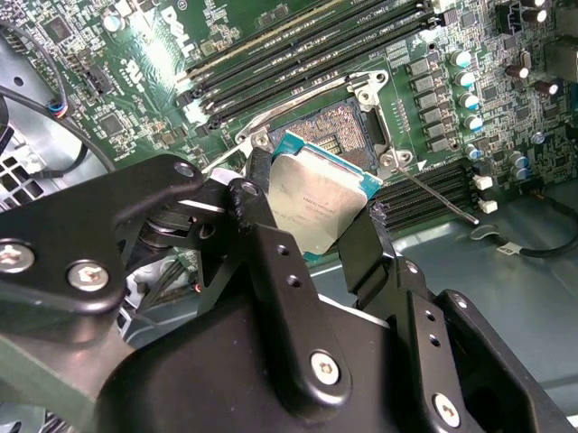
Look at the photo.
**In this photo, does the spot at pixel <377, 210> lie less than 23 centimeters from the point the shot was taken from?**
Yes

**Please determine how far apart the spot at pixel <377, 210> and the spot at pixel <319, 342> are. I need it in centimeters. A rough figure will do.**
~9 centimeters

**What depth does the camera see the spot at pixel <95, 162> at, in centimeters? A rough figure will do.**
~26 centimeters

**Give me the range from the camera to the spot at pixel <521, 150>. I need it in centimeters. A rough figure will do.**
~23 centimeters

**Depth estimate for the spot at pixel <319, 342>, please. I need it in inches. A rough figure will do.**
~3 inches

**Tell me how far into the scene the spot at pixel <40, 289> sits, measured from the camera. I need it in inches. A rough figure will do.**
~2 inches

